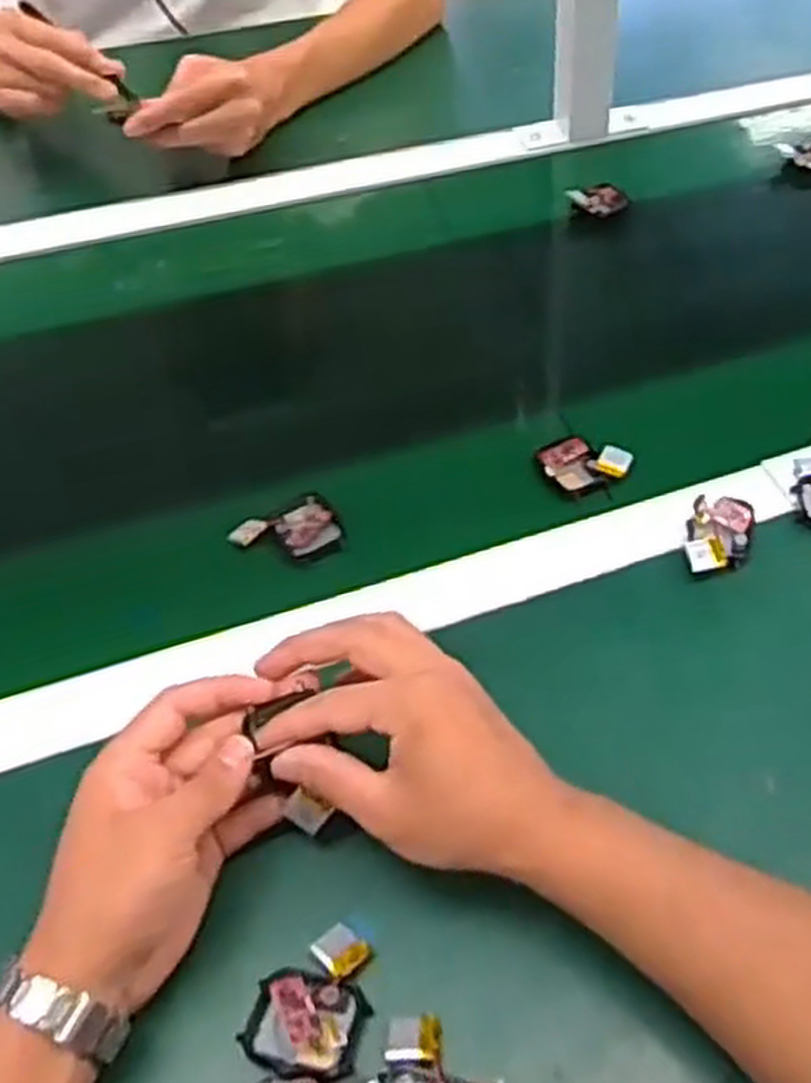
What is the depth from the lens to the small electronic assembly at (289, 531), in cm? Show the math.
Edges: (230, 544), (330, 503)
Actual size across the line of sight ≈ 6.4 cm
Apparent size = √((330 − 230)² + (544 − 503)²) = 108 px
Focal length ≈ 1020 px
Distance = focal length × actual size ÷ apparent size = 1020 × 6.4 ÷ 108 = 60.4 cm
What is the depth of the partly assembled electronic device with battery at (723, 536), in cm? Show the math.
Edges: (702, 493), (702, 578)
Actual size across the line of sight ≈ 5.0 cm
Apparent size = 578 − 493 = 85 px
Distance = focal length × actual size ÷ apparent size = 1020 × 5.0 ÷ 85 = 60.0 cm
